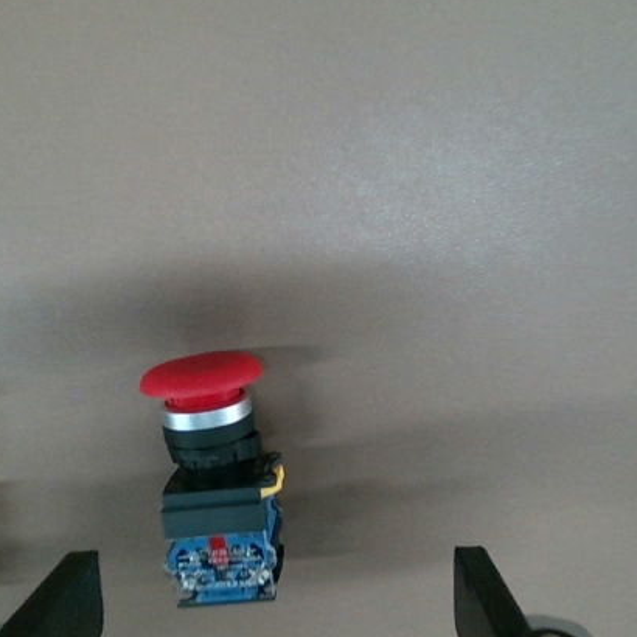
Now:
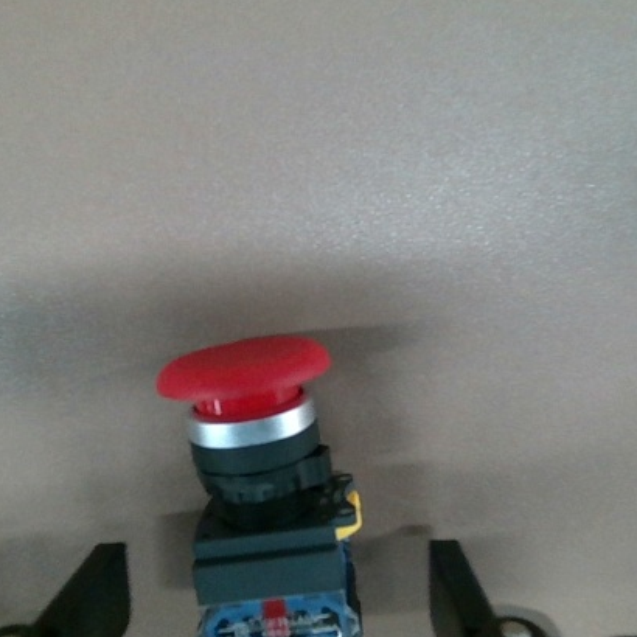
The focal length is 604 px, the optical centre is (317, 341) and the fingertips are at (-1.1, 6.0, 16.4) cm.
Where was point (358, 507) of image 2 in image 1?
[280, 474]
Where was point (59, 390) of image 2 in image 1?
[71, 385]
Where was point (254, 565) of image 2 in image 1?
[203, 512]
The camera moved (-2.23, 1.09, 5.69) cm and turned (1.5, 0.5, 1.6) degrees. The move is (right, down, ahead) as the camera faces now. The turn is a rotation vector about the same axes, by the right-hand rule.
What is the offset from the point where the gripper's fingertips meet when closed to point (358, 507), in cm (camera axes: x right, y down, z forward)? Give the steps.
In image 1: (280, 474)
Lens distortion: small
Without the rotation = (280, 474) rotated by (-1.5, -0.5, -1.6) degrees = (278, 492)
Disparity in x = 278 - 358 = -80 px
Pixels from centre = 278 - 317 = -39 px
Depth = (focal length * move right - pixels from centre * move ahead) / disparity = (604 * (-2.23) - (-39) * 5.69) / (-80) = (-1346.92 - (-221.91)) / (-80) = -1125.01 / (-80) = 14.1 cm
Right of the camera = (x - centre x) * depth / focal length = (358 - 317) * 14.1 / 604 = 1.0 cm
Down from the camera = (y - centre y) * depth / focal length = (507 - 341) * 14.1 / 604 = 3.9 cm
From the fingertips = (right, down, depth) - fingertips = (1.0, 3.9, 14.1) - (-1.1, 6.0, 16.4) = (2.1, -2.1, -2.3) cm
Between the fingers? no
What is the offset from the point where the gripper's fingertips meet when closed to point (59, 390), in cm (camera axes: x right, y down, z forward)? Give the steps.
In image 1: (71, 385)
Lens distortion: small
Without the rotation = (71, 385) rotated by (-1.5, -0.5, -1.6) degrees = (66, 408)
Disparity in y = 408 - 390 = 18 px
Pixels from centre = 408 - 341 = 67 px
Depth = (focal length * move down - pixels from centre * move ahead) / disparity = (604 * 1.09 - 67 * 5.69) / 18 = (658.36 - 381.23) / 18 = 277.13 / 18 = 15.4 cm
Right of the camera = (x - centre x) * depth / focal length = (59 - 317) * 15.4 / 604 = -6.6 cm
Down from the camera = (y - centre y) * depth / focal length = (390 - 341) * 15.4 / 604 = 1.2 cm
From the fingertips = (right, down, depth) - fingertips = (-6.6, 1.2, 15.4) - (-1.1, 6.0, 16.4) = (-5.5, -4.8, -1.0) cm
Between the fingers? no
